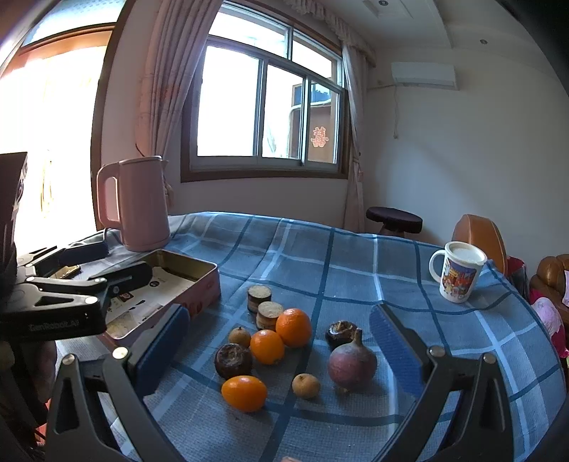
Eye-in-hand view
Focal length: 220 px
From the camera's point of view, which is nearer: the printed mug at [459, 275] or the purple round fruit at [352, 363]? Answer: the purple round fruit
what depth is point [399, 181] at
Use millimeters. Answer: 2200 millimeters
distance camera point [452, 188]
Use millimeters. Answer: 1736 millimeters
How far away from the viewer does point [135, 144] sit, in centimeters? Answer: 90.8 centimeters
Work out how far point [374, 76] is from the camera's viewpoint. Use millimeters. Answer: 1943 millimeters
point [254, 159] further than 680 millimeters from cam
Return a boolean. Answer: true
